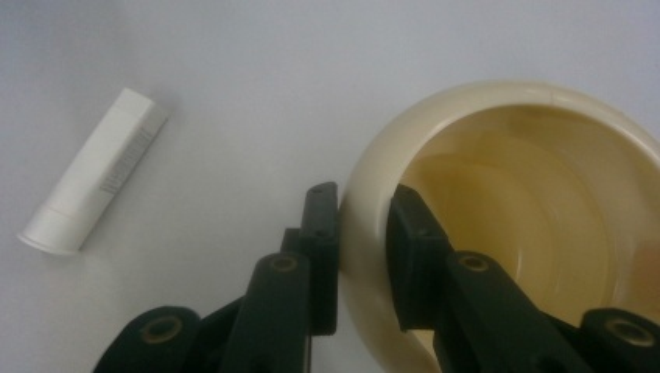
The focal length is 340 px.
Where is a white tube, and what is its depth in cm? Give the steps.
Location: (95, 170)
Edges: (43, 250), (148, 100)
Size in pixels = √((148 − 43)² + (250 − 100)²) = 183 px
True size ≈ 8.8 cm
Depth = focal length × true size ÷ size in pixels = 340 × 8.8 ÷ 183 = 16.3 cm
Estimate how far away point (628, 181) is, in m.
0.088
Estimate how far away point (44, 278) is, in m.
0.180
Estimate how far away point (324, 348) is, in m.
0.180
